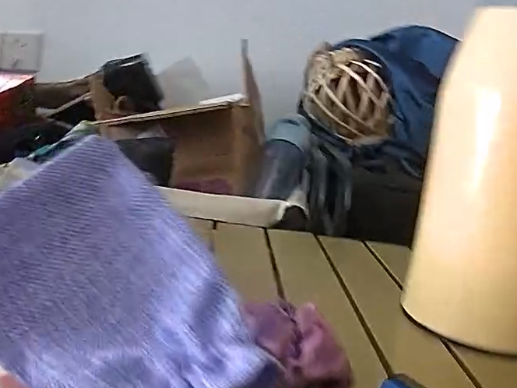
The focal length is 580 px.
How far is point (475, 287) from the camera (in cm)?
37.4
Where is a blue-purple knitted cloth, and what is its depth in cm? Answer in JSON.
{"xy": [88, 286], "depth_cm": 22.6}
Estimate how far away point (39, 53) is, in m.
1.200
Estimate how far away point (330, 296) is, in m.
0.466
